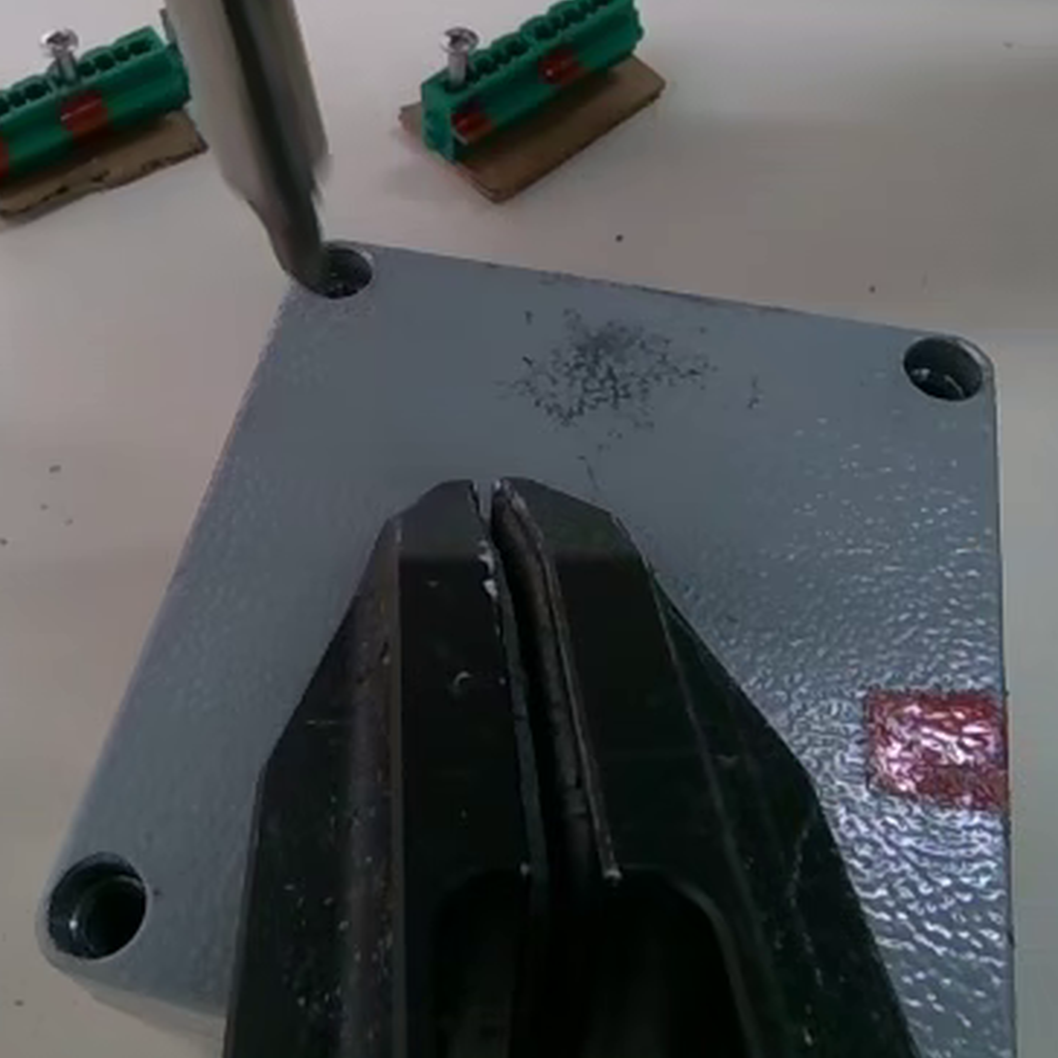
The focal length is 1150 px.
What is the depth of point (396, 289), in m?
0.122
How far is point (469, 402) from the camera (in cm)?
11.3
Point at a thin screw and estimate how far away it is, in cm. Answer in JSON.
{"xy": [463, 39], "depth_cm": 19.6}
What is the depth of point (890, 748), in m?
0.091
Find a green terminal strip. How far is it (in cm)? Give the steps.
Position in the image: (585, 33)
Endpoints: (422, 133), (632, 2)
Size in pixels = sqrt((632 - 422)^2 + (133 - 2)^2) = 248 px
Physical size: about 4.6 cm
Depth = focal length * physical size / size in pixels = 1150 * 4.6 / 248 = 21.3 cm
